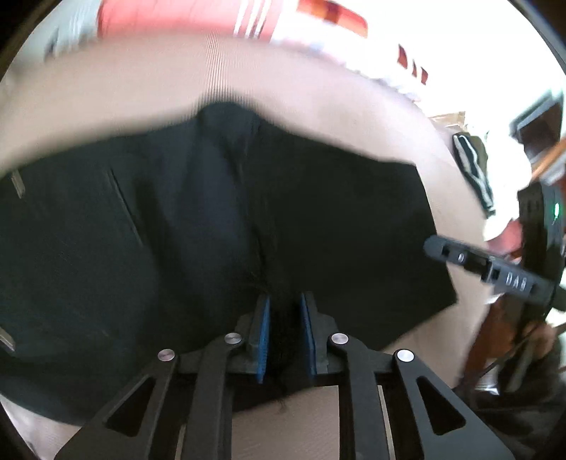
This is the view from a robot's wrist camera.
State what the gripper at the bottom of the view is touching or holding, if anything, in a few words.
apparently the dark fabric
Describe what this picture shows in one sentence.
A wide-angle view from above shows dark clothing spread on a pale beige surface, with black gripper fingers in the foreground and another black gripper device at the right.
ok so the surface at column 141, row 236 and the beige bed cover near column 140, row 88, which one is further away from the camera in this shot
The beige bed cover near column 140, row 88
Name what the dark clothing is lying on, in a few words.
a pale beige, bed-like surface
